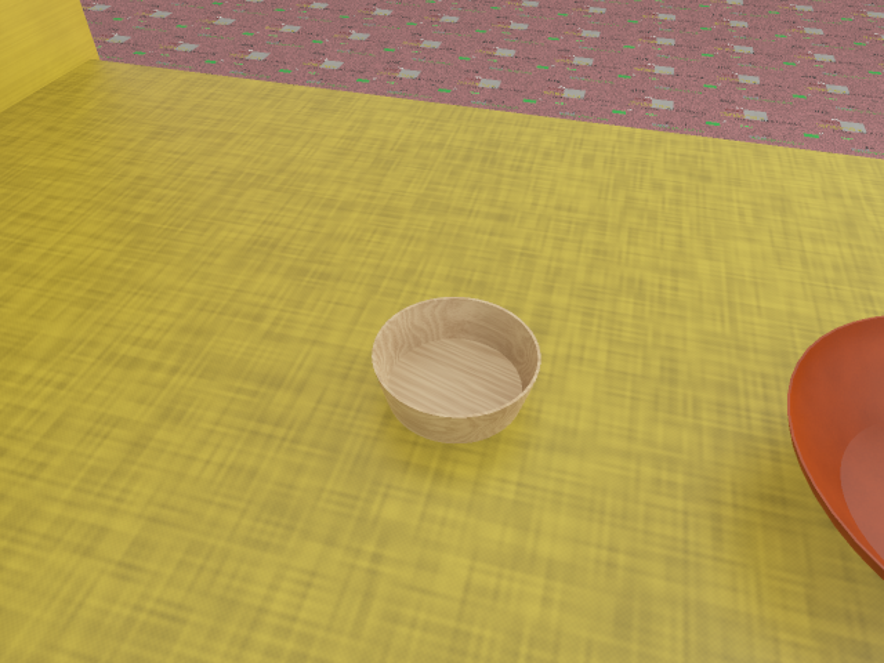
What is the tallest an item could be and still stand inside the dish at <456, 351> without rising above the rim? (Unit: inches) 1.0 in
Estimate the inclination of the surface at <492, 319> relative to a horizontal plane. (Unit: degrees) 78°
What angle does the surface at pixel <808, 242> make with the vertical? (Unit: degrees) 90°
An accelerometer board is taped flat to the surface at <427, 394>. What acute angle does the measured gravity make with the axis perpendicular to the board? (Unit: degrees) 0°
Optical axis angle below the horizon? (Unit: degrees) 44°
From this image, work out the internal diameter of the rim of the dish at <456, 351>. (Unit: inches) 3.1 in
